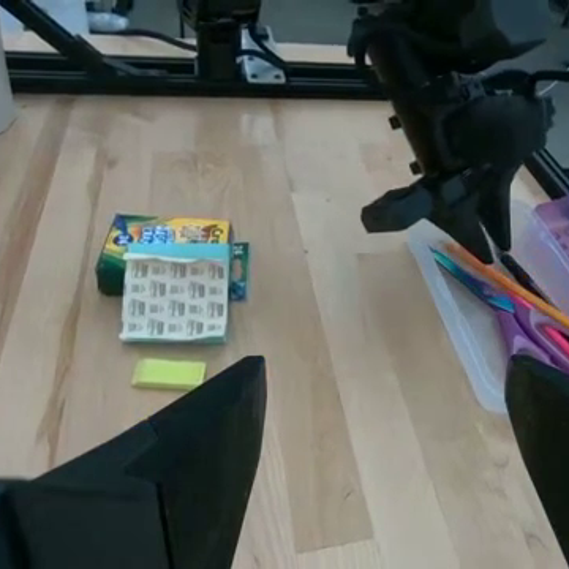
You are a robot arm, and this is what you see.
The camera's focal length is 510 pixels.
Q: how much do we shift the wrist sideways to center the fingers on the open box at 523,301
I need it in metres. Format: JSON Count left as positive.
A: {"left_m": -0.151}
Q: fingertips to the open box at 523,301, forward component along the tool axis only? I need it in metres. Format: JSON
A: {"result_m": 0.315}
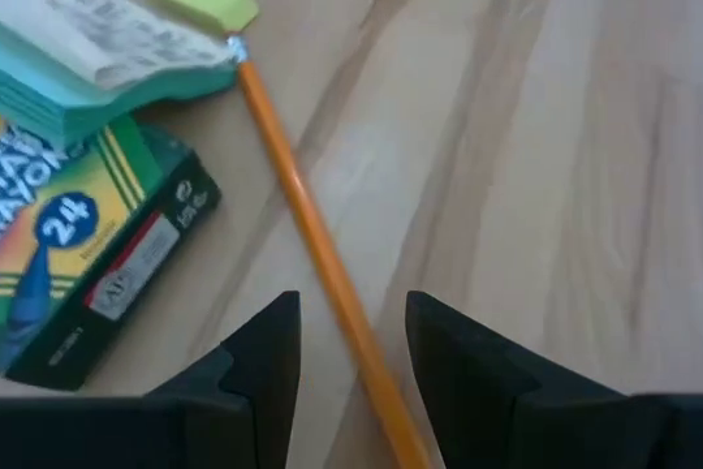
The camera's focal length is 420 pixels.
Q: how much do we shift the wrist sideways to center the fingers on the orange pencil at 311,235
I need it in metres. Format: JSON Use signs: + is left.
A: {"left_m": 0.012}
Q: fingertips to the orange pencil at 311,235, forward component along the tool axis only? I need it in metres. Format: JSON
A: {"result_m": 0.030}
